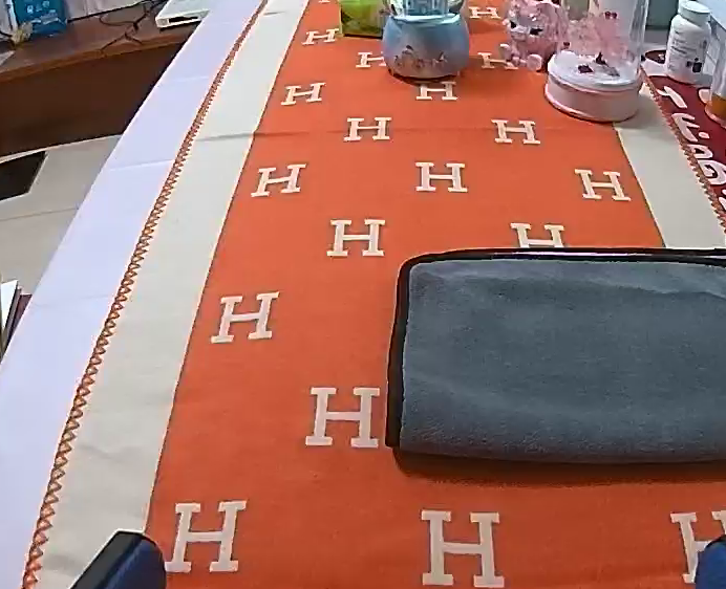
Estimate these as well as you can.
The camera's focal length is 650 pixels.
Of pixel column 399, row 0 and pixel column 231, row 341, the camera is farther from pixel column 399, row 0.
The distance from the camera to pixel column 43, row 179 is 212 centimeters.
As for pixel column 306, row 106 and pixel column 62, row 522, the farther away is pixel column 306, row 106.
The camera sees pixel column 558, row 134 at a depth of 63 centimeters.
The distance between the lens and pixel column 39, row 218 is 195 centimeters.
